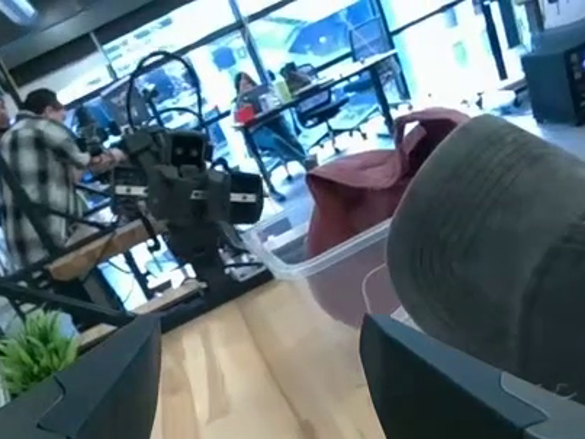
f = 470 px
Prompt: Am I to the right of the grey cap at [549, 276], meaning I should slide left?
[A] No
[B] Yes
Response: A

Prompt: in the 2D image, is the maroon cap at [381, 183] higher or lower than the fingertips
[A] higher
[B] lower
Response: A

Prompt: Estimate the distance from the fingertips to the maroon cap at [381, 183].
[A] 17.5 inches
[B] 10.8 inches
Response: A

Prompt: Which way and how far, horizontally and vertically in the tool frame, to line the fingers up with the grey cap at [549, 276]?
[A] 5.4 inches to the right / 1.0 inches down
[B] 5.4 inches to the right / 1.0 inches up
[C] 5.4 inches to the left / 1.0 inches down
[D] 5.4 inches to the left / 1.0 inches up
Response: A

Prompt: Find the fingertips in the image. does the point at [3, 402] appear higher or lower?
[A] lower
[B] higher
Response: A

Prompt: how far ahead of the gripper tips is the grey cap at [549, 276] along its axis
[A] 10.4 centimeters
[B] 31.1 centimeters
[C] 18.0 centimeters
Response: A

